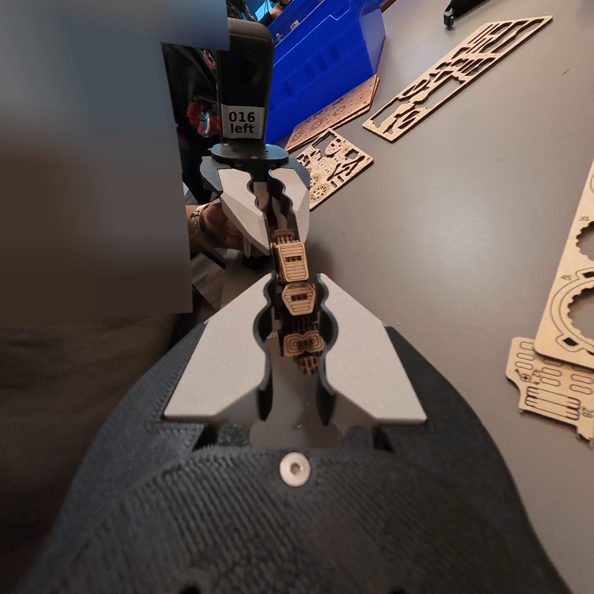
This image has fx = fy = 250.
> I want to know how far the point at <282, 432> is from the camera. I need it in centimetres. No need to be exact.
Roughly 18 cm
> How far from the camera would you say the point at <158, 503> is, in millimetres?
Roughly 45 mm
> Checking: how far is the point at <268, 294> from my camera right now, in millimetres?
Roughly 116 mm
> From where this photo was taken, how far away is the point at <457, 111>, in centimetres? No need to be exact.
Roughly 25 cm
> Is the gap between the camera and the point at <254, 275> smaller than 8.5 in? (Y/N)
N
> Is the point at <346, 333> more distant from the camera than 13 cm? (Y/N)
N
